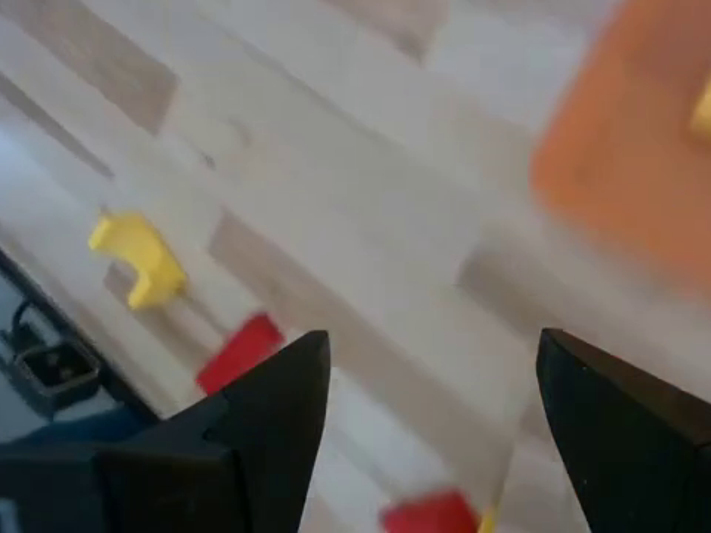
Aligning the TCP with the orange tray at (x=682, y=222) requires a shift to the right.
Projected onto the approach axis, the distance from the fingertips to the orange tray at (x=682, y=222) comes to 11.4 centimeters.
